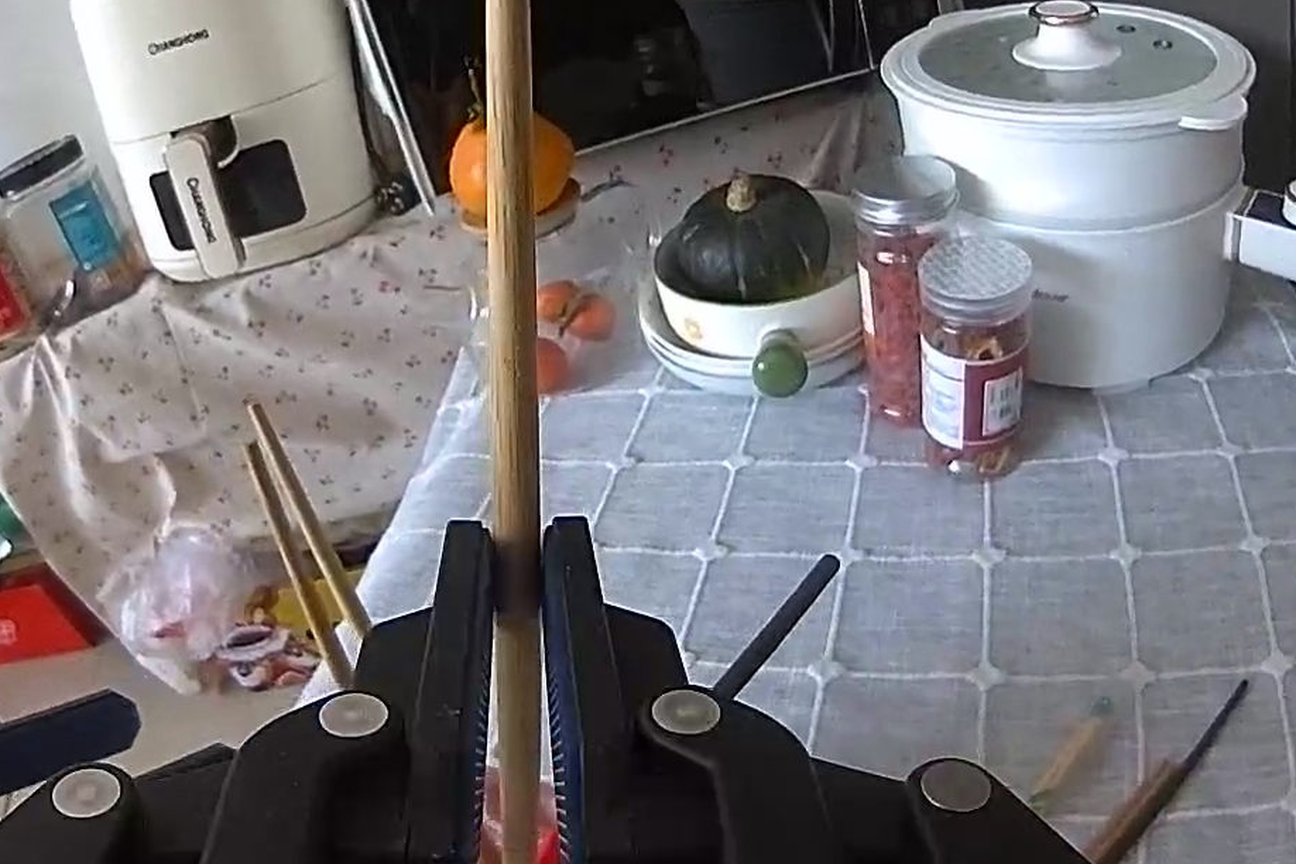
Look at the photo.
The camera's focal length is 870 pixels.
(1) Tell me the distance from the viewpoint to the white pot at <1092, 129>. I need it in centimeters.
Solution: approx. 34.2 cm
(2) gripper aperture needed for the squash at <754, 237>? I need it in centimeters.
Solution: approx. 10.7 cm
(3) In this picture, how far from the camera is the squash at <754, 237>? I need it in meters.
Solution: approx. 0.511 m
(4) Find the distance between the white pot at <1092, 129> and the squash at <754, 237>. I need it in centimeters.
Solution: approx. 21.7 cm
